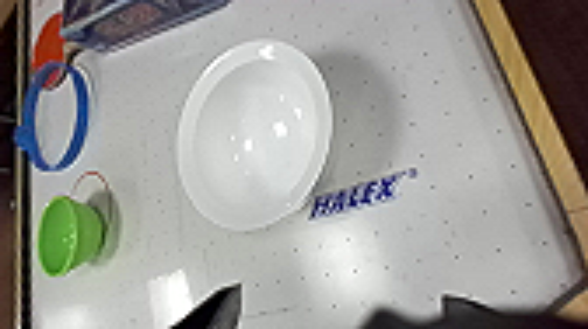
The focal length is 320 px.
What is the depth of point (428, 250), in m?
0.233
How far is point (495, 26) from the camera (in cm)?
21.3
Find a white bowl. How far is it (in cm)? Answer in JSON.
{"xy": [257, 131], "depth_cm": 31.3}
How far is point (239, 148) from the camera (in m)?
0.318
